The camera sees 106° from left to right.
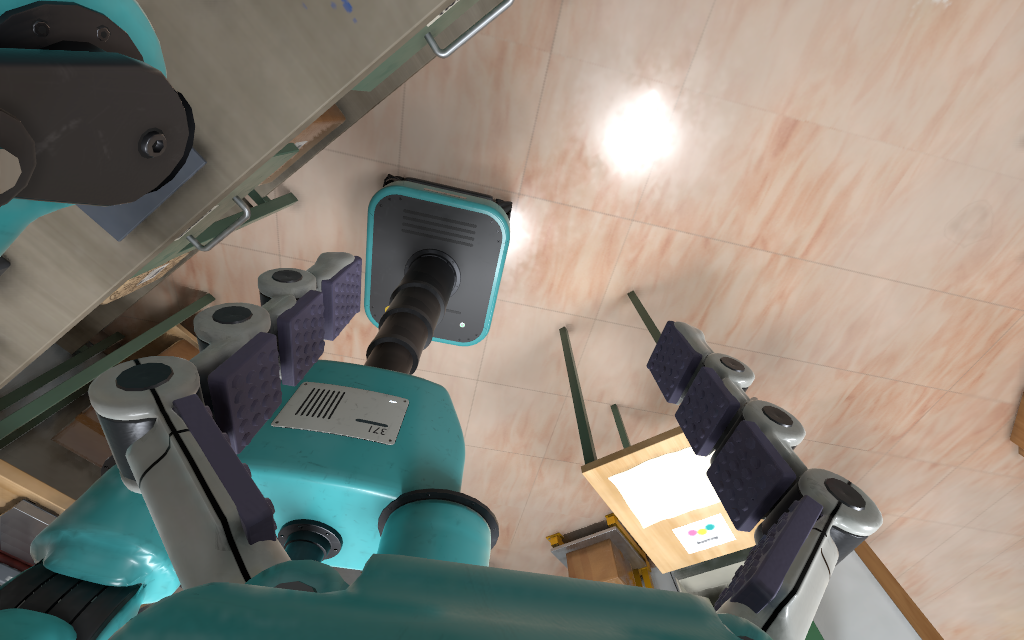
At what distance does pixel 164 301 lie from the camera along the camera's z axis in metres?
1.68

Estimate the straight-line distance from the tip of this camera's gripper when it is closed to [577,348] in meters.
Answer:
1.67

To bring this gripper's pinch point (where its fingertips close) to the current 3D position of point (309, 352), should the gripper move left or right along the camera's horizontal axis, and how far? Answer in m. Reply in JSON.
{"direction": "left", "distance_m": 0.059}

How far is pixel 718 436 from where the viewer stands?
0.376 ft

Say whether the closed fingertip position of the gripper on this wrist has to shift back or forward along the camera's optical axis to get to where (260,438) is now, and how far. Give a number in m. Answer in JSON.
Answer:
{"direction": "forward", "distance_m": 0.385}

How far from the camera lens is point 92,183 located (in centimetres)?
11.8

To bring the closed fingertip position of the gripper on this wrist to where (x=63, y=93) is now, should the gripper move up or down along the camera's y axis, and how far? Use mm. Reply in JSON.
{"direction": "up", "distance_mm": 56}

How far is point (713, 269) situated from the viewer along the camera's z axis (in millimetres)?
1587

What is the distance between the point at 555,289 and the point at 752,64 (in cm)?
99.3

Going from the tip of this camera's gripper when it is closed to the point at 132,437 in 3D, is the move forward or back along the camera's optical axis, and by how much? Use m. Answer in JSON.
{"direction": "back", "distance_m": 0.081}

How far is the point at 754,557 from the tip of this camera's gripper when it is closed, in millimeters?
100

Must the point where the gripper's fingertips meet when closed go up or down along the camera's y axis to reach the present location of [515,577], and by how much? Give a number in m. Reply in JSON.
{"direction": "down", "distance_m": 0.033}

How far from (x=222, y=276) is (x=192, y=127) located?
1.84 m

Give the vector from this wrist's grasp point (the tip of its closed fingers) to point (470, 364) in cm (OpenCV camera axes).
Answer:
(-19.8, 21.3, 168.2)

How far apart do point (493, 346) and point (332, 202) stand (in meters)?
0.88

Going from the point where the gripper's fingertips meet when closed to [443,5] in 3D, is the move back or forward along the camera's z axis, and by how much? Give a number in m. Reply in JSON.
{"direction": "forward", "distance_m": 0.341}

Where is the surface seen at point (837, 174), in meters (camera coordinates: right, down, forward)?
(1.184, -0.529, 1.405)

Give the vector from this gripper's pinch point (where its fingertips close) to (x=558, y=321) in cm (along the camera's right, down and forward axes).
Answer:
(20.5, 0.9, 156.4)

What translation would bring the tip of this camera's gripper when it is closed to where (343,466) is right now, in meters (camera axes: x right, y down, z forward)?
(-0.228, 0.200, 0.371)

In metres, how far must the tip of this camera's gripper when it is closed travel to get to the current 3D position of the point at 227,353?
0.09
